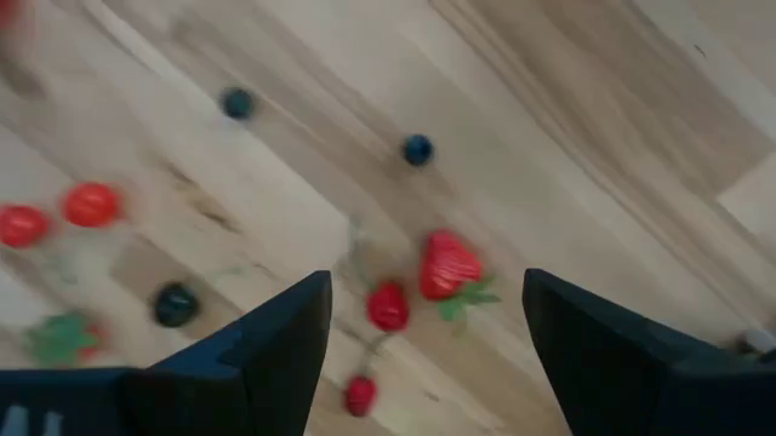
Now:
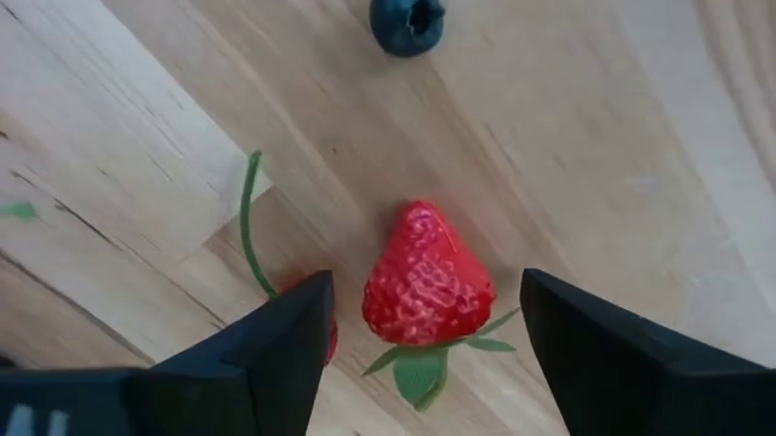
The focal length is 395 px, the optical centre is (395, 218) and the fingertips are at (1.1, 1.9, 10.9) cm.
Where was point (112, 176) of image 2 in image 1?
[284, 244]
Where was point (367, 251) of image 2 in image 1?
[418, 261]
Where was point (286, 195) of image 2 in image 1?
[372, 240]
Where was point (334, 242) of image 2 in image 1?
[400, 260]
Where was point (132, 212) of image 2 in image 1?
[292, 261]
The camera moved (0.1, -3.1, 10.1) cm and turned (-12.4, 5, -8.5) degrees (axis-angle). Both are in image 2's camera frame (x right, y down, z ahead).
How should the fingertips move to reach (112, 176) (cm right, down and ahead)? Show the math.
Same point in image 1: (284, 244)
Lens distortion: small
With the camera's turn undone = (284, 244) rotated by (12.4, -5, 8.5) degrees = (248, 138)
Parallax in x = 248 - 112 = 136 px
Pixels from centre = 248 - 395 = -147 px
Depth = (focal length * move right - pixels from centre * move ahead) / parallax = (395 * 0.1 - (-147) * 10.1) / 136 = (39.5 - (-1484.7)) / 136 = 1524.2 / 136 = 11.2 cm
Right of the camera = (x - centre x) * depth / focal length = (112 - 395) * 11.2 / 395 = -8.0 cm
Down from the camera = (y - centre y) * depth / focal length = (176 - 218) * 11.2 / 395 = -1.2 cm
Offset = (right, down, depth) - fingertips = (-8.0, -1.2, 11.2) - (1.1, 1.9, 10.9) = (-9.1, -3.1, 0.3) cm
If I closed now, would that point be between the fingertips? no
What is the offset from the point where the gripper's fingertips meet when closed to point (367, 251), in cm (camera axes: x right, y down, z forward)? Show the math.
Same point in image 1: (418, 261)
Lens distortion: small
With the camera's turn undone = (418, 261) rotated by (12.4, -5, 8.5) degrees = (383, 176)
Parallax in y = 176 - 251 = -75 px
Pixels from centre = 176 - 218 = -42 px
Depth = (focal length * move down - pixels from centre * move ahead) / parallax = (395 * (-3.1) - (-42) * 10.1) / (-75) = (-1224.5 - (-424.2)) / (-75) = -800.3 / (-75) = 10.7 cm
Right of the camera = (x - centre x) * depth / focal length = (367 - 395) * 10.7 / 395 = -0.8 cm
Down from the camera = (y - centre y) * depth / focal length = (251 - 218) * 10.7 / 395 = 0.9 cm
Offset = (right, down, depth) - fingertips = (-0.8, 0.9, 10.7) - (1.1, 1.9, 10.9) = (-1.9, -1.0, -0.2) cm
If I closed now, would that point be between the fingertips? maybe
